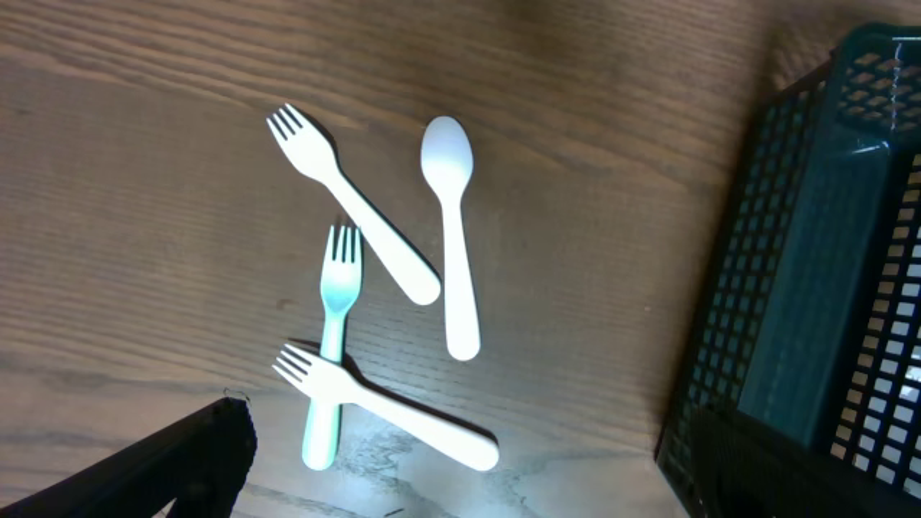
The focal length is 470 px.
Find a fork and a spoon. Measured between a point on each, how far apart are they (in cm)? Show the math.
Fork: pixel (311, 373), depth ≈ 30.2 cm
Spoon: pixel (446, 144), depth ≈ 30.5 cm
Offset across the image ≈ 17.3 cm
Depth offset = 30.5 − 30.2 = 0.3 cm
Total distance = √(offset across the image² + depth offset²) = √(17.3² + 0.3²) = 17.3 cm
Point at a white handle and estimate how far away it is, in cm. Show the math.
Pixel: (410, 271)
Edge pixels: (331, 178), (434, 300)
Size in pixels = √((434 − 331)² + (300 − 178)²) = 160 px
Physical size ≈ 10.5 cm
Distance = focal length × physical size / size in pixels = 470 × 10.5 / 160 = 30.8 cm
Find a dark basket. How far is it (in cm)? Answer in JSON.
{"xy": [803, 353], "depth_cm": 31.9}
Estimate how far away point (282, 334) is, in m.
0.309
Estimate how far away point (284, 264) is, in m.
0.308
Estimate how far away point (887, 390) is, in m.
0.286
